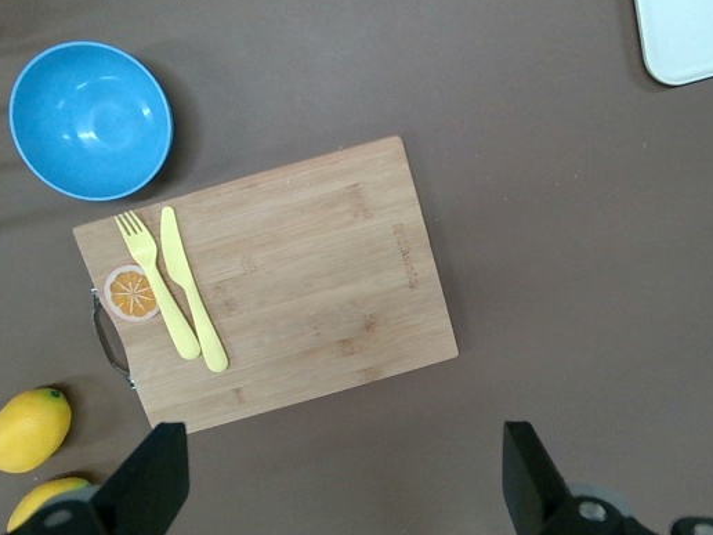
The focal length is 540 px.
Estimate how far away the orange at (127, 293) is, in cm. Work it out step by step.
Physical span ≈ 5.6 cm
Endpoints: (119, 267), (137, 321)
Span in pixels = sqrt((137 - 119)^2 + (321 - 267)^2) = 57 px
Distance = focal length * physical span / span in pixels = 540 * 5.6 / 57 = 53.1 cm
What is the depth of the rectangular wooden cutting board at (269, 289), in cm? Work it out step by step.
Physical span ≈ 32.3 cm
Endpoints: (118, 333), (428, 245)
Span in pixels = sqrt((428 - 118)^2 + (333 - 245)^2) = 322 px
Distance = focal length * physical span / span in pixels = 540 * 32.3 / 322 = 54.2 cm
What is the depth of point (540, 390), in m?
0.59
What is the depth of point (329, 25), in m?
0.51
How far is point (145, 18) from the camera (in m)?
0.50
